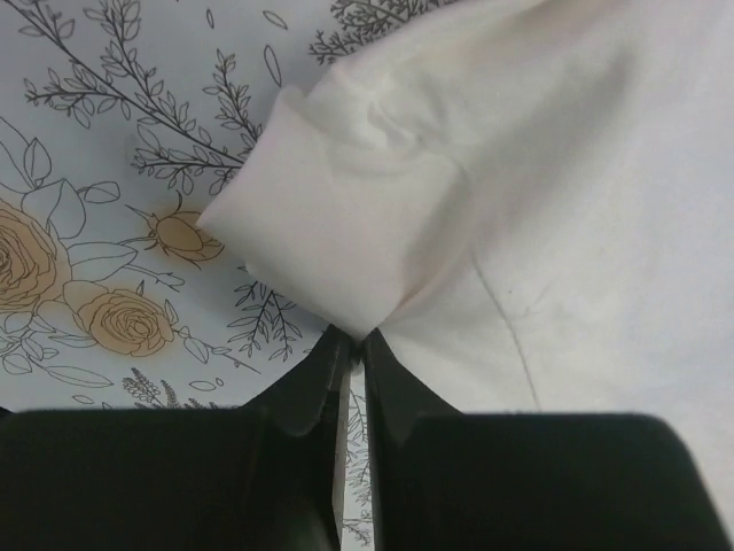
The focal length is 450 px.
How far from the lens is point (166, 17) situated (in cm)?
9.8

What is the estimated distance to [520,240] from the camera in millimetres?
133

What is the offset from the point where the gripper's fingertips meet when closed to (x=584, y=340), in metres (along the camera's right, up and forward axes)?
(0.081, -0.003, 0.009)

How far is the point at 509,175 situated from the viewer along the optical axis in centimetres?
12.4

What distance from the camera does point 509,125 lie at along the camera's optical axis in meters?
0.117

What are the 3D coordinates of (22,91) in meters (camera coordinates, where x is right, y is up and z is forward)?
(-0.078, 0.044, 0.103)

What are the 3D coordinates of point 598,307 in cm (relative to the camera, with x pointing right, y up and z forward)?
(8.1, -0.9, 15.1)

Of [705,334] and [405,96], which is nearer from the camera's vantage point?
[405,96]

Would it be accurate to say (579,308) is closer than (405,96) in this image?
No

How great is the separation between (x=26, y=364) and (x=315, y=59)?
134 millimetres

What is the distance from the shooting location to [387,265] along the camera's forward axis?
0.443 feet

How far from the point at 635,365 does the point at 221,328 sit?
0.153m

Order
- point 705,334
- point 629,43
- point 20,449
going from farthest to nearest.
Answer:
point 705,334
point 629,43
point 20,449

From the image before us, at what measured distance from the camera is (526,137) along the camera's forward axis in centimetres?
11.9

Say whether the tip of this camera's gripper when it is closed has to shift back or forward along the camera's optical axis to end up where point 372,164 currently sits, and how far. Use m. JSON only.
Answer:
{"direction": "back", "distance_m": 0.030}

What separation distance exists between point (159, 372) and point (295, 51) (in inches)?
4.42

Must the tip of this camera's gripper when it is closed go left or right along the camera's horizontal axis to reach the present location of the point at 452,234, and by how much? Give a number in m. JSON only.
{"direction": "right", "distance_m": 0.029}

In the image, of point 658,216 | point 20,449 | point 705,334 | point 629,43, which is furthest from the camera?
point 705,334

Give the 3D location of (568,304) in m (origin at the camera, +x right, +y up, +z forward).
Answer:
(0.069, -0.008, 0.147)

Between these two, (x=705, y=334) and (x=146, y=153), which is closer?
(x=146, y=153)

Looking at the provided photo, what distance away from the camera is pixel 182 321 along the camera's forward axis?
14.4 cm

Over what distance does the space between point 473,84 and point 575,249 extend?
6.1 cm

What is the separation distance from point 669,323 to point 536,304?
0.057 metres

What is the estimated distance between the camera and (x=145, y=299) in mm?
137

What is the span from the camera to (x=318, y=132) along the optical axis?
4.48 inches

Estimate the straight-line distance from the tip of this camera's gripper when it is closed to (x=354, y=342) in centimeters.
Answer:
0.5
